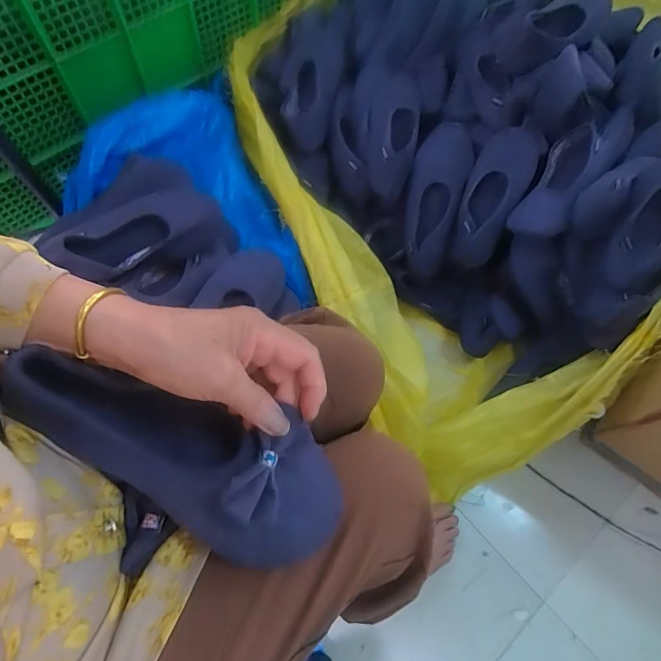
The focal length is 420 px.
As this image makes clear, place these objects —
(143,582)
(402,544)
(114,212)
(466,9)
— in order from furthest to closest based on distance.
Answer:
(466,9), (114,212), (402,544), (143,582)

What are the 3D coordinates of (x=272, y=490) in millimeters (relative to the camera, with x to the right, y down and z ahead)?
(-38, 103, 267)

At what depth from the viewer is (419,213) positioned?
840mm

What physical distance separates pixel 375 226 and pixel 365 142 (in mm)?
159

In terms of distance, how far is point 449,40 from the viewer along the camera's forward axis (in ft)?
3.105

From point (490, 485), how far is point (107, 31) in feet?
3.611

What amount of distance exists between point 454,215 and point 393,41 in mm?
364

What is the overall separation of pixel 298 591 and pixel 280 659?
45mm

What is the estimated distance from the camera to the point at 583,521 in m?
0.770

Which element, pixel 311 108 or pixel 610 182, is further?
pixel 311 108

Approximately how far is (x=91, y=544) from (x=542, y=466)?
2.565 feet

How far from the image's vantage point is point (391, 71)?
0.834 m

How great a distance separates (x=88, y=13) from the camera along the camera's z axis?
0.735 metres

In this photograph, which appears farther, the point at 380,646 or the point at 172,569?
the point at 380,646

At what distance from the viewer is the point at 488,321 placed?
32.61 inches

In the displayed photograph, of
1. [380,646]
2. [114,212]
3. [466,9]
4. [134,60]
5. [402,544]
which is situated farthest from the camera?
[466,9]

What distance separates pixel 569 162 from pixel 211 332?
82.0cm

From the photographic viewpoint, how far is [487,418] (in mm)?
702

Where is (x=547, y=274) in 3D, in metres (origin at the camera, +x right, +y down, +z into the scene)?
(0.398, -0.101, 0.796)

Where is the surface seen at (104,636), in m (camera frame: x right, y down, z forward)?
(-0.139, 0.189, 0.251)

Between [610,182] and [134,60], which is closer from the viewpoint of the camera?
[610,182]

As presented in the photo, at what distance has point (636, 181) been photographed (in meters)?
0.758

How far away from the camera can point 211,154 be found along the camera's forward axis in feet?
2.557
